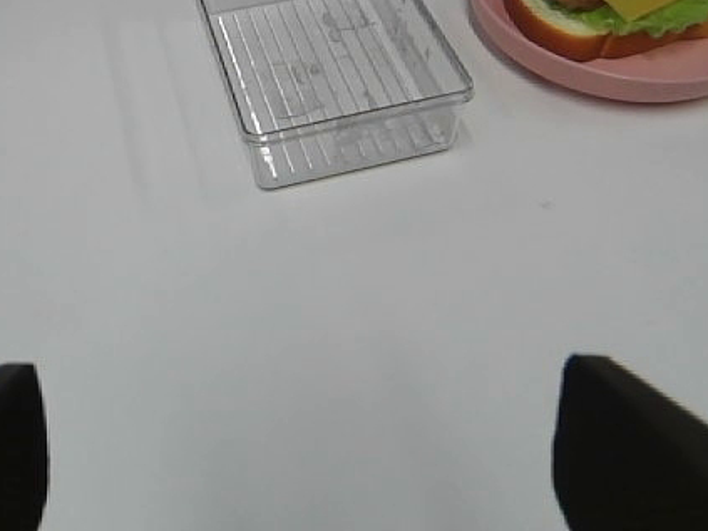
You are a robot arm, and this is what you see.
- fingertip-to-tray located at 343,77 lateral offset: 36 mm to the right
- the tray located at 343,77 offset from the fingertips along pointing direction: 428 mm
